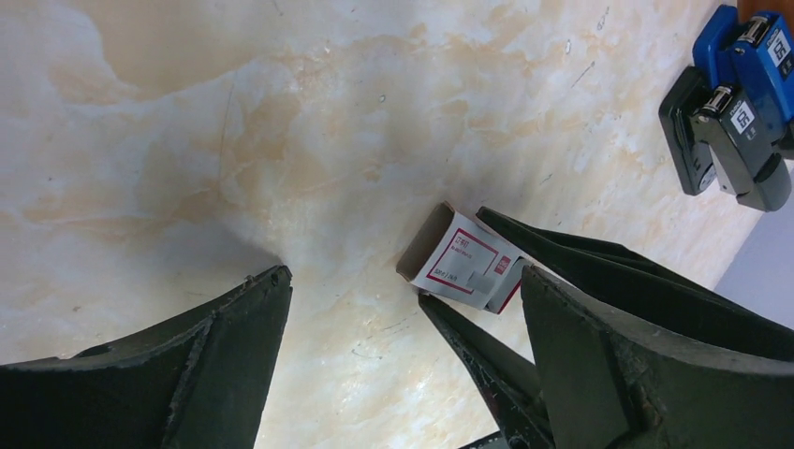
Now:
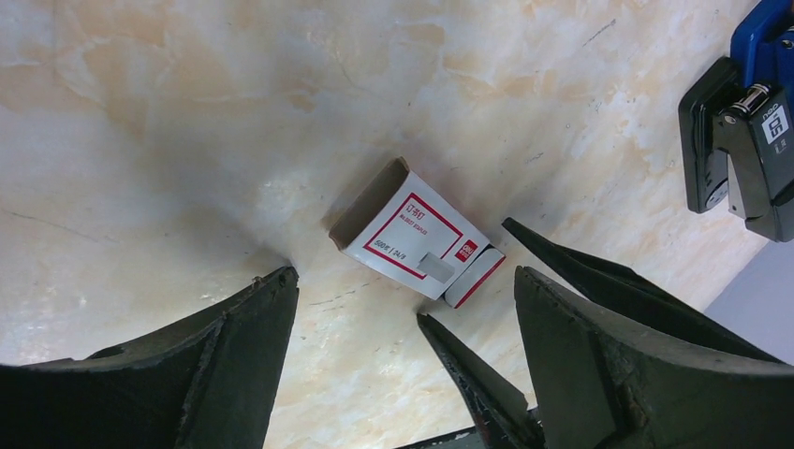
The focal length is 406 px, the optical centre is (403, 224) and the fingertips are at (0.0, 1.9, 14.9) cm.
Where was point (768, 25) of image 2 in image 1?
[721, 36]
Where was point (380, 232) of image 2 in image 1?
[438, 262]
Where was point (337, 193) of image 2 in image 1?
[399, 237]
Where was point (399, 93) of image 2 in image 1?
[439, 153]
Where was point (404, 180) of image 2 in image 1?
[451, 219]
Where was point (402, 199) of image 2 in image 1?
[452, 234]
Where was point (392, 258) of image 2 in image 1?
[447, 281]
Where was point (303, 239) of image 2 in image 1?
[377, 277]
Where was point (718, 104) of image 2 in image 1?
[692, 106]
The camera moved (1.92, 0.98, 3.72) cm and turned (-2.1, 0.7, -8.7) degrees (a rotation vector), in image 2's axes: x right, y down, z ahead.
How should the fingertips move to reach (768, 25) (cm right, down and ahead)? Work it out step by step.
In image 1: (721, 36)
Lens distortion: small
Corrected for the turn = (721, 36) rotated by (2.1, -0.7, 8.7) degrees = (744, 70)
Disparity in y = 70 - 25 = 45 px
Pixels from centre = 70 - 224 = -154 px
Depth = (focal length * move down - pixels from centre * move ahead) / disparity = (406 * 0.98 - (-154) * 3.72) / 45 = (397.88 - (-572.88)) / 45 = 970.76 / 45 = 21.6 cm
Right of the camera ~ 19.7 cm
Down from the camera ~ -10.7 cm
Offset = (right, down, depth) - fingertips = (19.7, -10.7, 21.6) - (0.0, 1.9, 14.9) = (19.7, -12.6, 6.7) cm
If I closed now, would that point be between the fingertips? no
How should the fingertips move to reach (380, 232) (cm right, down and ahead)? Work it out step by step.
In image 1: (438, 262)
Lens distortion: small
Corrected for the turn = (438, 262) rotated by (2.1, -0.7, 8.7) degrees = (428, 252)
Disparity in x = 428 - 380 = 48 px
Pixels from centre = 428 - 403 = 25 px
Depth = (focal length * move right - pixels from centre * move ahead) / disparity = (406 * 1.92 - 25 * 3.72) / 48 = (779.52 - 93) / 48 = 686.52 / 48 = 14.3 cm
Right of the camera = (x - centre x) * depth / focal length = (380 - 403) * 14.3 / 406 = -0.8 cm
Down from the camera = (y - centre y) * depth / focal length = (232 - 224) * 14.3 / 406 = 0.3 cm
Offset = (right, down, depth) - fingertips = (-0.8, 0.3, 14.3) - (0.0, 1.9, 14.9) = (-0.8, -1.6, -0.6) cm
If I closed now, would that point be between the fingertips? maybe
